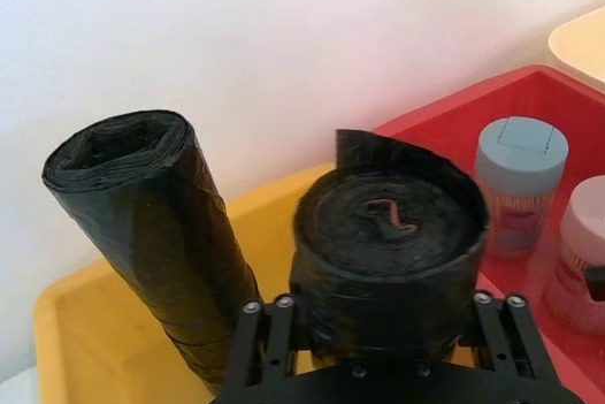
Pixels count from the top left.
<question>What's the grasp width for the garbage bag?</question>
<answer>4.9 cm</answer>
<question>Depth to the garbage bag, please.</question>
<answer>11.6 cm</answer>
